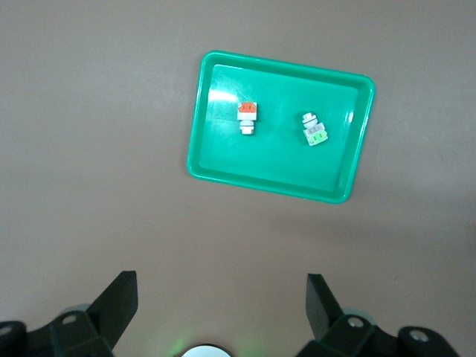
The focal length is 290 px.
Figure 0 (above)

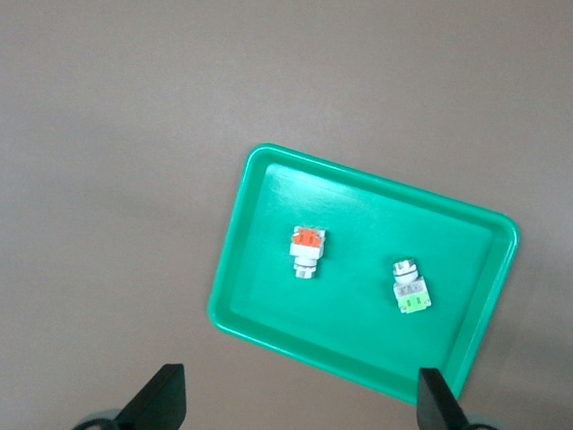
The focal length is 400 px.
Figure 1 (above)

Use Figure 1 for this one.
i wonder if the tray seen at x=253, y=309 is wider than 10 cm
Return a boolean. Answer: True
